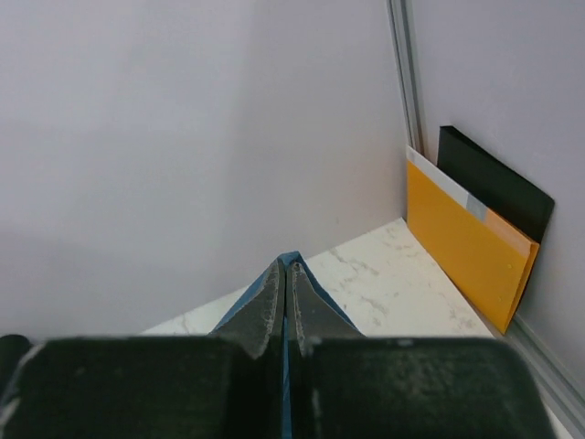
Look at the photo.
What's the difference between how far the point at x=512, y=170 is and how far the point at x=563, y=35 is from the camera? In centimetres, please. A rough figure will do.
15 cm.

Say the depth of the point at x=253, y=308. In centimetres, please. A rough figure will do.
9 cm.

Which is farther away in this picture, the point at x=16, y=317 or the point at x=506, y=26?
The point at x=16, y=317.

Say the depth of the point at x=239, y=159. In centimetres, please. A rough figure will do.
71 cm.

What's the depth of the point at x=570, y=396 in this frame? In centimetres, please. A rough figure will do.
56 cm.

What's the as-the-crow-flies distance from the point at x=570, y=396 to the point at x=253, y=308? In centimetres, please. A rough figure will do.
70 cm.

Length of the straight line joining the point at x=512, y=170 and the point at x=506, y=26? In centimetres, please. A rough figure will do.
19 cm.

For the log: distance between the point at x=239, y=159 and the point at x=563, y=35? In centimetres, please. A rough figure will do.
52 cm.

